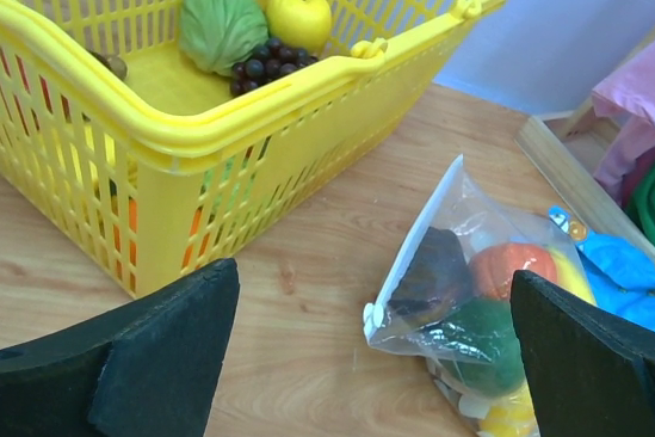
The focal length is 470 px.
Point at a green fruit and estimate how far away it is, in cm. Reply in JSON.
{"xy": [477, 333], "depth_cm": 35.0}
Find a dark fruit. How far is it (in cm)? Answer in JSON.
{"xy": [254, 68], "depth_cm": 51.4}
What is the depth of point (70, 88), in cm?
19.5
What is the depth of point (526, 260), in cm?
39.4
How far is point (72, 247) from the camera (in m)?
0.377
